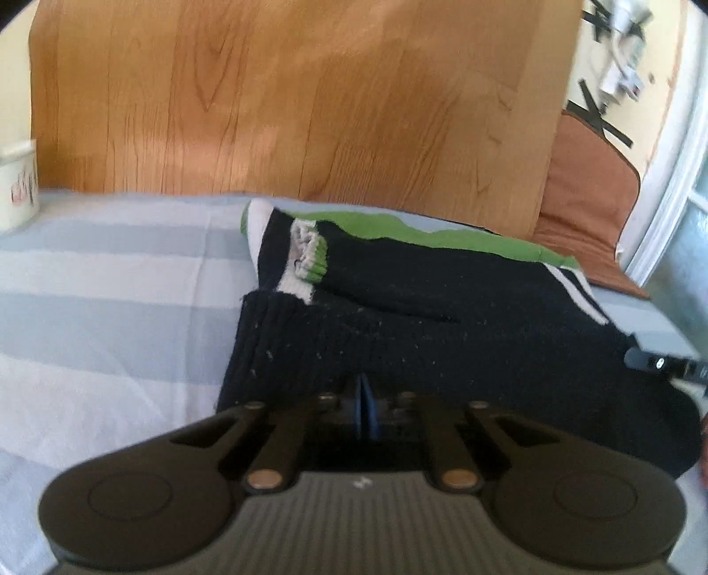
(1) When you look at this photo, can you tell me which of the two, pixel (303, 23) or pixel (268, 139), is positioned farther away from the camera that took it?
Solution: Pixel (268, 139).
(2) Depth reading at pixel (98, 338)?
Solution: 15 cm.
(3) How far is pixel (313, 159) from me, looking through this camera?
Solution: 37 cm.
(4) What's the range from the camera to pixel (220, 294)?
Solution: 21 cm.
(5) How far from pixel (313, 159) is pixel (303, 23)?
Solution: 17 cm.
